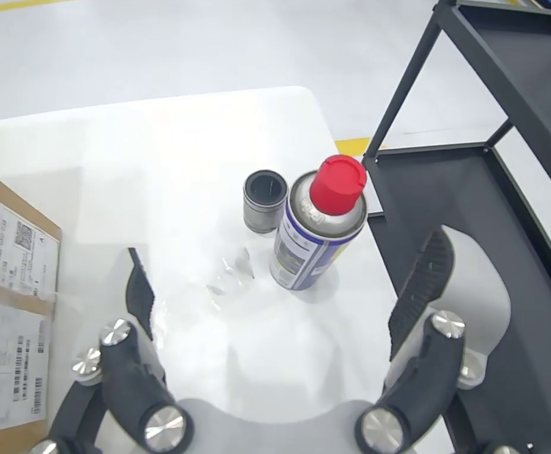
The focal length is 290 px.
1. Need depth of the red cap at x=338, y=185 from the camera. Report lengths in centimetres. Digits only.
18.2
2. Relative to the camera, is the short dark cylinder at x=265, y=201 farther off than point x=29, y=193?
No
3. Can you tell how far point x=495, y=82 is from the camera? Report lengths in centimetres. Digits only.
33.6
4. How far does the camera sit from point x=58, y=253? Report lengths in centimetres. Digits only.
33.5
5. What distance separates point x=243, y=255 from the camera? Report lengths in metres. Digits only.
0.355
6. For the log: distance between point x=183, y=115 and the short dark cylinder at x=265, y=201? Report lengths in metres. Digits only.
0.237
